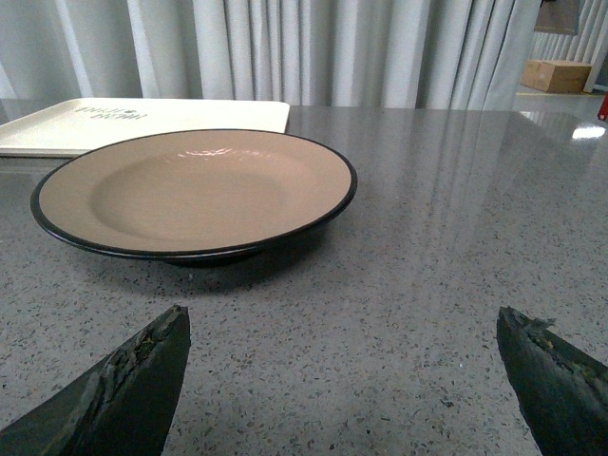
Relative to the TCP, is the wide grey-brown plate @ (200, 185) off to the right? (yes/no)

No.

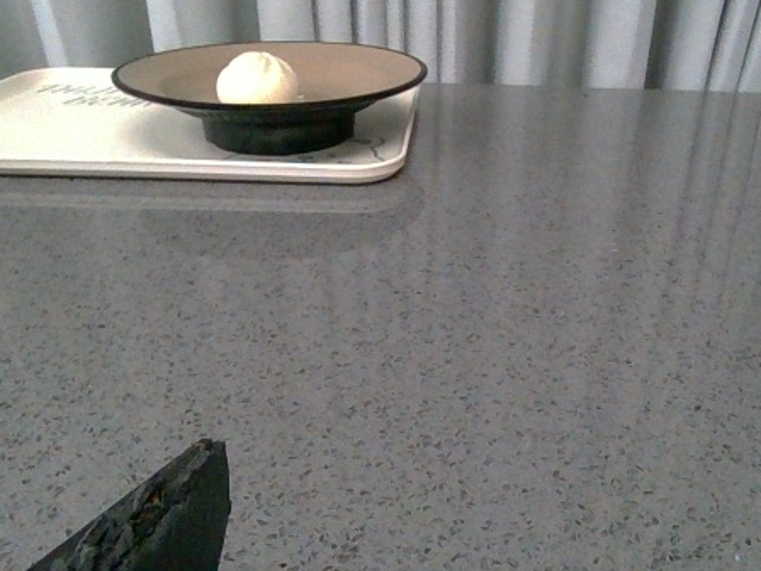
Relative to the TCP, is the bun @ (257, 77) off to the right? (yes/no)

No.

